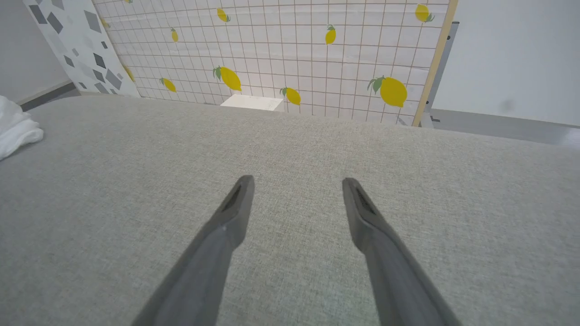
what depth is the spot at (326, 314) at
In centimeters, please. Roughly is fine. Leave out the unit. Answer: 11
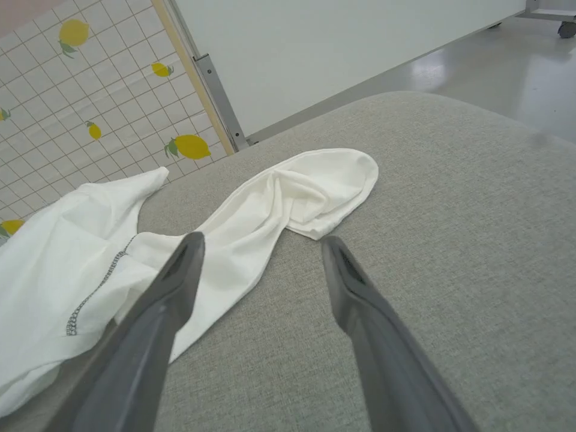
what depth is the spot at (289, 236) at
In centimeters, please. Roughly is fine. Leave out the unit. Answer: 24
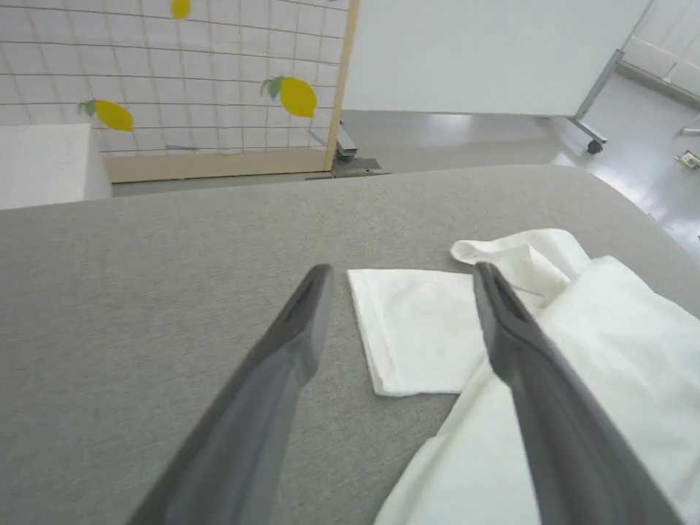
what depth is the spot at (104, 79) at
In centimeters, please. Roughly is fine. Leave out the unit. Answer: 62
